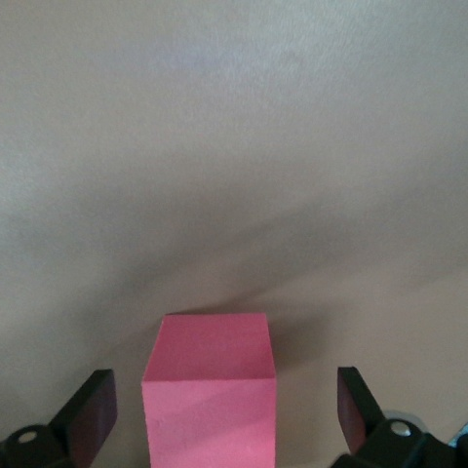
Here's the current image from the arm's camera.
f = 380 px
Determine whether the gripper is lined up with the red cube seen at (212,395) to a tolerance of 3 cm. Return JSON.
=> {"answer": true}
